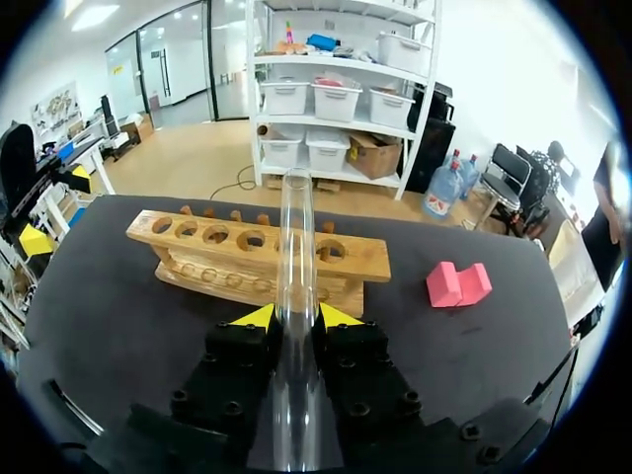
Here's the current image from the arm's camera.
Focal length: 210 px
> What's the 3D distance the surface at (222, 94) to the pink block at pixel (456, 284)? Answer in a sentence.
Measured in 3D, the distance from the surface at (222, 94) to the pink block at pixel (456, 284) is 3.65 meters.
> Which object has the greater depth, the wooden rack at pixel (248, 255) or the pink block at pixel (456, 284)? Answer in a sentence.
Of the wooden rack at pixel (248, 255) and the pink block at pixel (456, 284), the one farther from the camera is the pink block.
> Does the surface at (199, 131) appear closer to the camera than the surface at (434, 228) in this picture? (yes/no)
no
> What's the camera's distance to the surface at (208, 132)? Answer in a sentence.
From the viewpoint of this photo, the surface at (208, 132) is 2.54 meters away.
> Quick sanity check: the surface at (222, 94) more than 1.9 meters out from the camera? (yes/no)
yes
